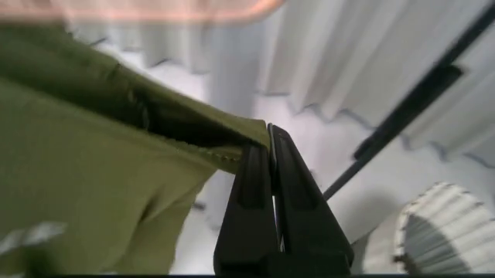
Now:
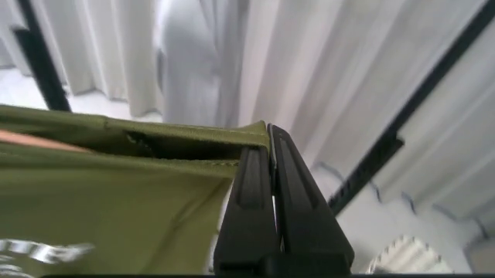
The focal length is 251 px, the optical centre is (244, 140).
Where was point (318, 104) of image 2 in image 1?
[346, 44]
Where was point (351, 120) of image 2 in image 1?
[383, 61]
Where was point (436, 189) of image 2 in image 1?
[473, 135]
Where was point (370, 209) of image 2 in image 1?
[398, 156]
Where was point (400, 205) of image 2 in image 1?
[428, 152]
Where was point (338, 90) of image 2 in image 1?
[370, 26]
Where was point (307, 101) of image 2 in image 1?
[334, 40]
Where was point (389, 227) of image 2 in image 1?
[416, 175]
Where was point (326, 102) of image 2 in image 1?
[355, 40]
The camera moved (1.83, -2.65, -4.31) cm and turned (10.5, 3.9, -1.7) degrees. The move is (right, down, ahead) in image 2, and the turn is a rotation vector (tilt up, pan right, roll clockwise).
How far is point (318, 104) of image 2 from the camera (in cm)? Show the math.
Same point in image 1: (346, 44)
Lens distortion: small
With the camera's turn undone = (346, 44) rotated by (-10.5, -3.9, 1.7) degrees = (324, 98)
Shift in x = 324 - 318 = 6 px, too small to triangulate
Depth by eye ≈ 111.0 cm
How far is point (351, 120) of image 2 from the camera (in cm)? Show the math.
Same point in image 1: (383, 61)
Lens distortion: small
With the camera's turn undone = (383, 61) rotated by (-10.5, -3.9, 1.7) degrees = (358, 115)
Shift in x = 358 - 351 = 7 px, too small to triangulate
Depth by eye ≈ 113.6 cm
